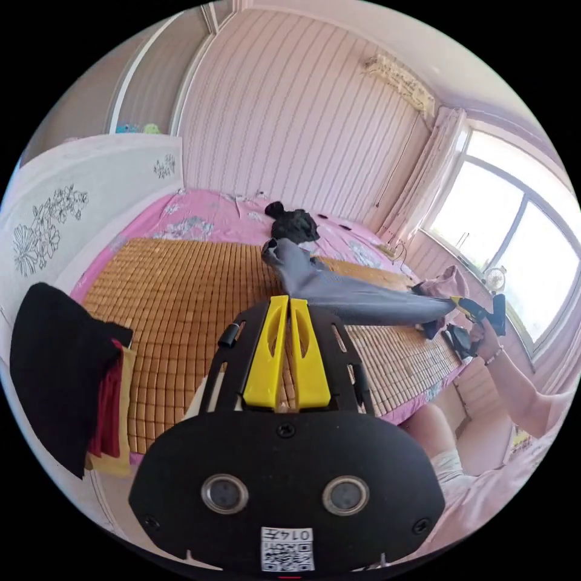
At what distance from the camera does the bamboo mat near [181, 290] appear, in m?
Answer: 0.458 meters
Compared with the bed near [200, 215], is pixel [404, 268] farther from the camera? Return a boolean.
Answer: True
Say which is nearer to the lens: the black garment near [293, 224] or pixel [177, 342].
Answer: Pixel [177, 342]
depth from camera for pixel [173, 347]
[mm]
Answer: 334 millimeters
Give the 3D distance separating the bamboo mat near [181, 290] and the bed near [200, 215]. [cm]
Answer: 68.6 centimeters
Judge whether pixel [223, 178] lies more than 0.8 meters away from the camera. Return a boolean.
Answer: True
